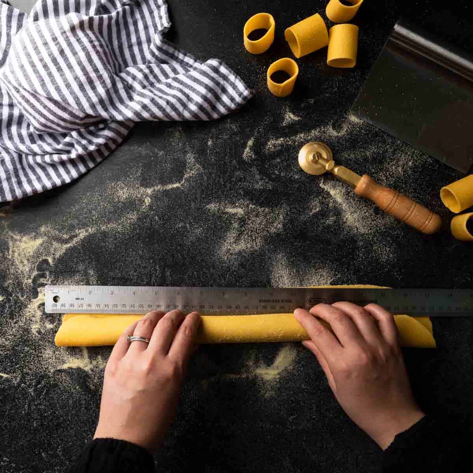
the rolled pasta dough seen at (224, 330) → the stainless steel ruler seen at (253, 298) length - 2.1 inches.
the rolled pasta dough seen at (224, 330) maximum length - 16.8 inches.
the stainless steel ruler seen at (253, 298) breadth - 1.1 inches.
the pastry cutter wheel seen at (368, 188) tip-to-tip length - 7.3 inches.
